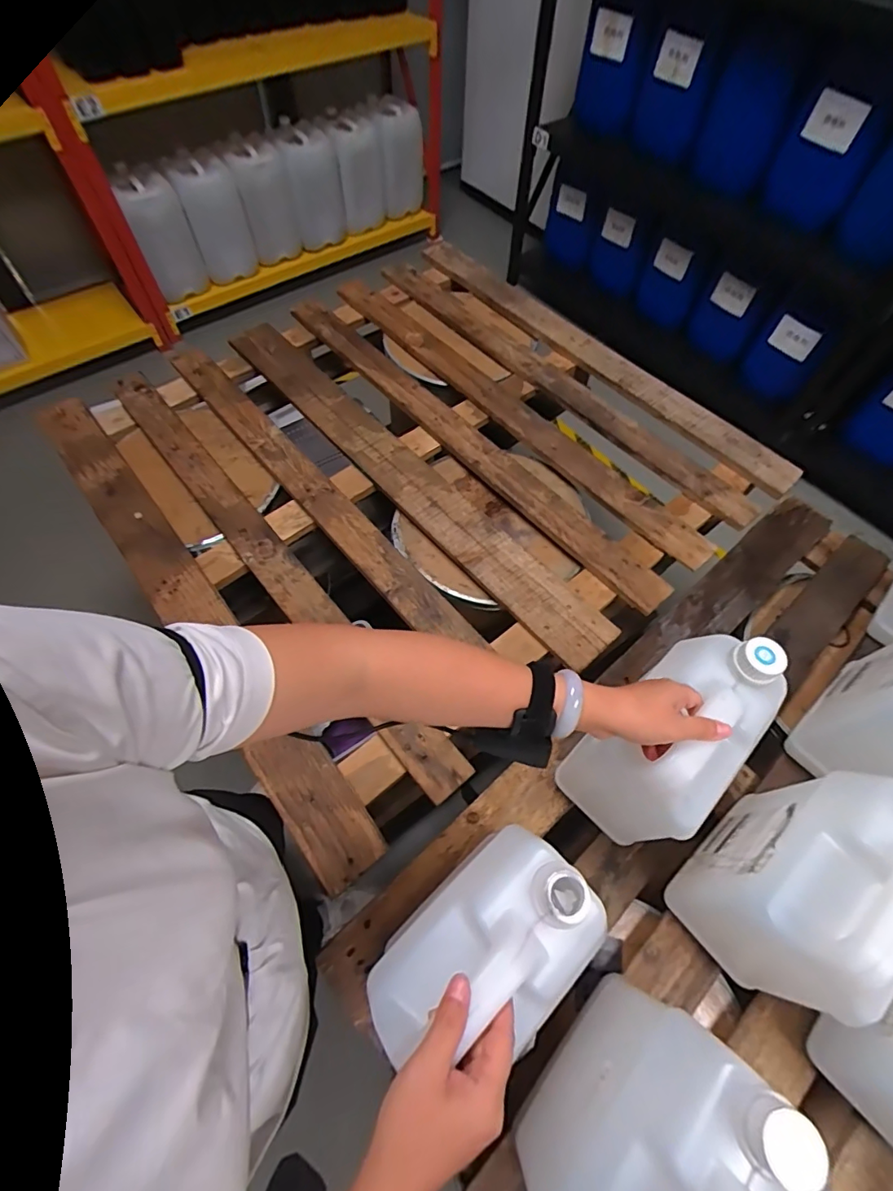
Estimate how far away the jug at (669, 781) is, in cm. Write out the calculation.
Endpoints: (597, 828), (780, 645)
Physical size ≈ 29.5 cm
Size in pixels = √((780 - 597)² + (828 - 645)²) = 259 px
Focal length ≈ 490 px
Depth = focal length × physical size / size in pixels = 490 × 29.5 / 259 = 55.8 cm
